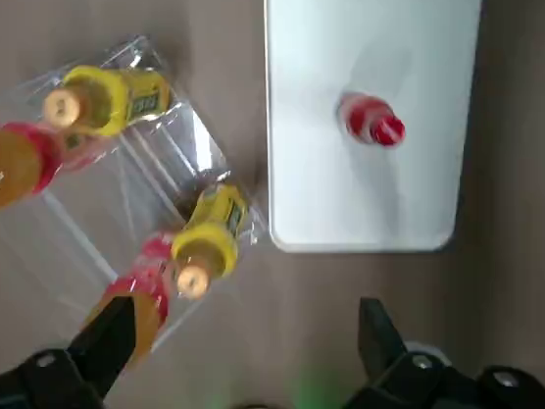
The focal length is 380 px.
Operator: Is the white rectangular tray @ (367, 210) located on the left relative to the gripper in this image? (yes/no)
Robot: no
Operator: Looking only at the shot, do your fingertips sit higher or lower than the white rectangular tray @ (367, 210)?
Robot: lower
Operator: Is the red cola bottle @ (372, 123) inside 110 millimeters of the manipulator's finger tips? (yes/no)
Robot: no
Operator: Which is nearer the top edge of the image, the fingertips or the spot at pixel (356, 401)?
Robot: the fingertips
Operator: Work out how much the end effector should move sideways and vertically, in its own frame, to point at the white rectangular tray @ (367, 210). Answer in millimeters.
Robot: 145 to the right, 45 down
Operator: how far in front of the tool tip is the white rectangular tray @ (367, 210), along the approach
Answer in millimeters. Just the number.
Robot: 404
